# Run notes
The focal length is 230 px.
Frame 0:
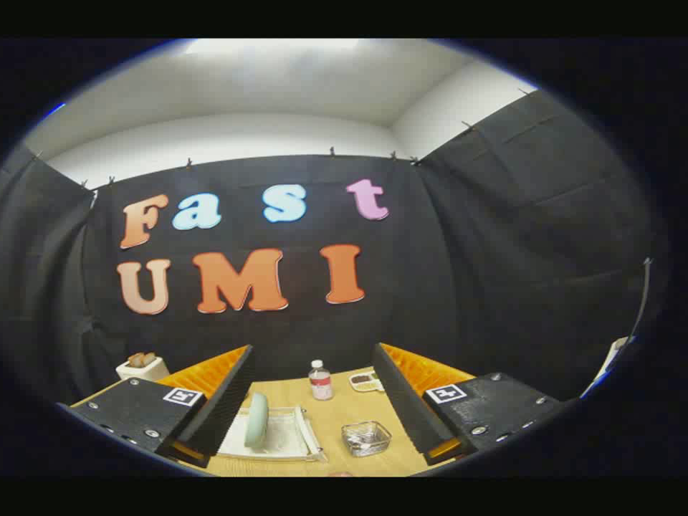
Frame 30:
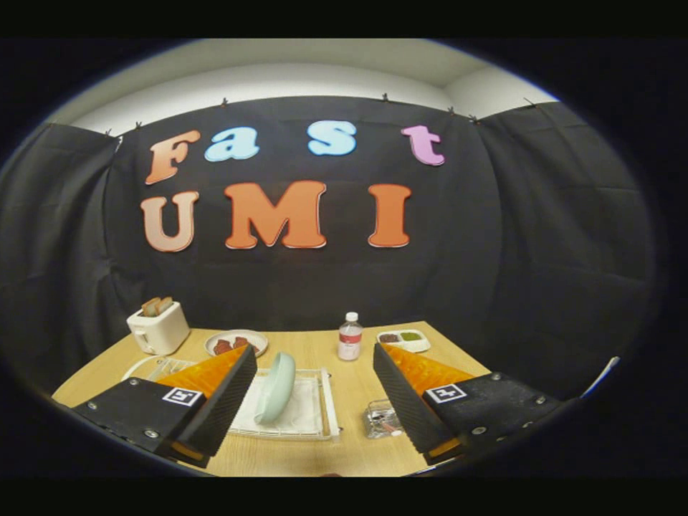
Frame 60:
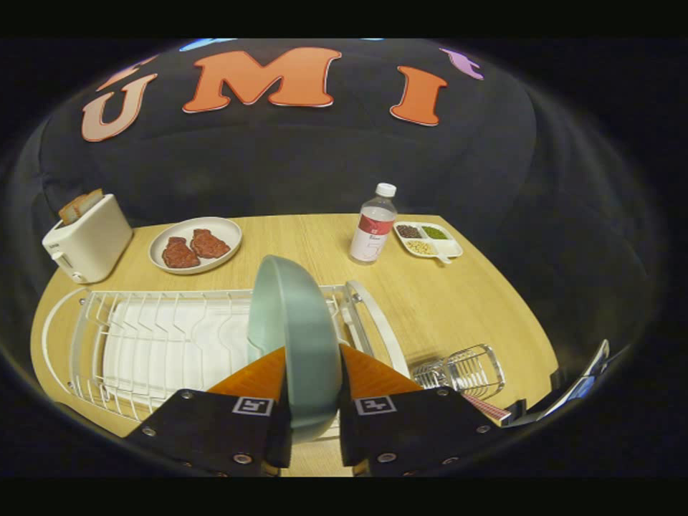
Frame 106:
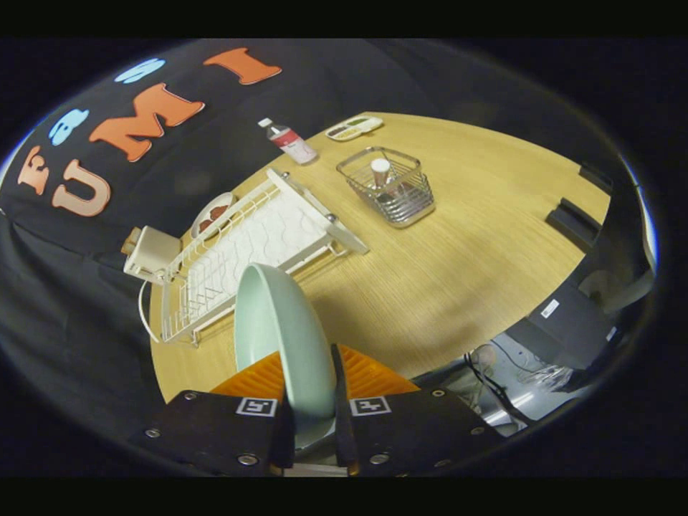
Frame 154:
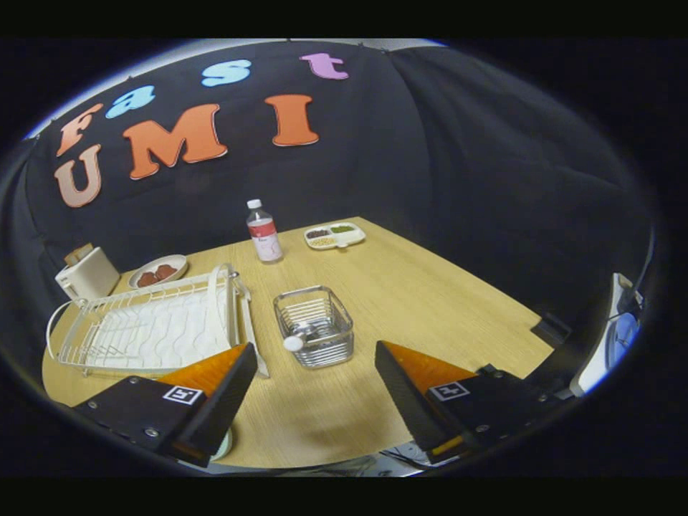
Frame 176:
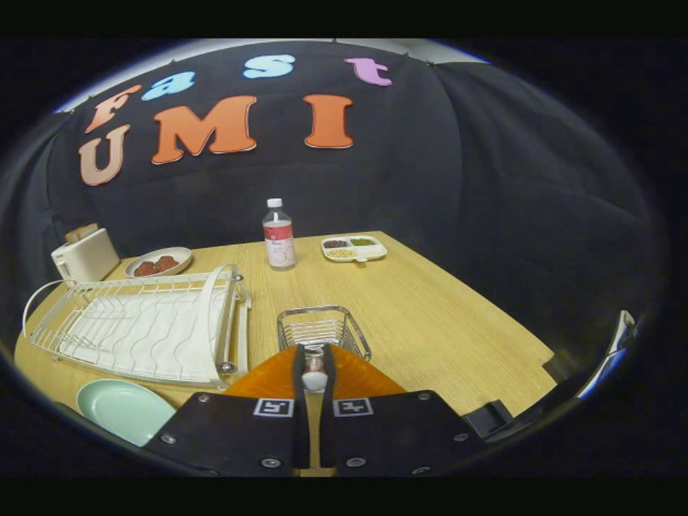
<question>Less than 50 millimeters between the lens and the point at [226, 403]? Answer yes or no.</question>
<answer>no</answer>
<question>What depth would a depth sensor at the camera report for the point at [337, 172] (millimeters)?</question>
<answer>675</answer>
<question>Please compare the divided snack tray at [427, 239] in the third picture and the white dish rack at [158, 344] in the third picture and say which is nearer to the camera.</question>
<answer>white dish rack</answer>
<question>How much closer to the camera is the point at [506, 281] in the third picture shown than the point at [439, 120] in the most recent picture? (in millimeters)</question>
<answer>160</answer>
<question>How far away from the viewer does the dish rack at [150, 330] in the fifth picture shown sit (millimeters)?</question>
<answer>325</answer>
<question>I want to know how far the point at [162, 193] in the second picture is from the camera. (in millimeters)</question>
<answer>669</answer>
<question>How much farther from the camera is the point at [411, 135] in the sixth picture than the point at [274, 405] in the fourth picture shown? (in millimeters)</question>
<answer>604</answer>
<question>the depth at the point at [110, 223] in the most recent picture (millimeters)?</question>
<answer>509</answer>
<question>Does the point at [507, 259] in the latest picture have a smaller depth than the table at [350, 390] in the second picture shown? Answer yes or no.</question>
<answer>no</answer>
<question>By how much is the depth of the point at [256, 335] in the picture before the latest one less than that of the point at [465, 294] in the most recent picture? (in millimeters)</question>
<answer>89</answer>
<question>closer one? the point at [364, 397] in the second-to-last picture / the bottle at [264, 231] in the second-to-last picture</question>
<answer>point at [364, 397] in the second-to-last picture</answer>
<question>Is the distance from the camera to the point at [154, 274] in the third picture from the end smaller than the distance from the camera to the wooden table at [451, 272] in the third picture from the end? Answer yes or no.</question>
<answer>no</answer>
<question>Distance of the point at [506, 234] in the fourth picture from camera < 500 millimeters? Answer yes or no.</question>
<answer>yes</answer>
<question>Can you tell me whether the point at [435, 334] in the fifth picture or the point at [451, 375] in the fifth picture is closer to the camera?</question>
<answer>point at [451, 375] in the fifth picture</answer>
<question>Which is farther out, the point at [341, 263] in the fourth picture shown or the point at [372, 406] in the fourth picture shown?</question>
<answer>point at [341, 263] in the fourth picture shown</answer>
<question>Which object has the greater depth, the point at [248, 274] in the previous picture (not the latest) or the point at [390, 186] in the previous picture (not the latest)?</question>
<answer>point at [390, 186] in the previous picture (not the latest)</answer>
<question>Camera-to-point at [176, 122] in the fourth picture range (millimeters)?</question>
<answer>455</answer>
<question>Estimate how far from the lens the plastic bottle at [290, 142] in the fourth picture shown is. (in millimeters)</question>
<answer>460</answer>
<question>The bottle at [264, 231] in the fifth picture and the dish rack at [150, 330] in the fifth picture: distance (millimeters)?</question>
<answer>348</answer>
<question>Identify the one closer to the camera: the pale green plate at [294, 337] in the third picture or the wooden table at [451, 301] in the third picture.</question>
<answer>pale green plate</answer>
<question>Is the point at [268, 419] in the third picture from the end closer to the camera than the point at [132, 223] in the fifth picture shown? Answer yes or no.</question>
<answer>yes</answer>
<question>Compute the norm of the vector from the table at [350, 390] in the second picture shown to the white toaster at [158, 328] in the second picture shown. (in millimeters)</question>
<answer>545</answer>
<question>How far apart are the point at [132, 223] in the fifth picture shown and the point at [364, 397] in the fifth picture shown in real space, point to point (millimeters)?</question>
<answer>862</answer>
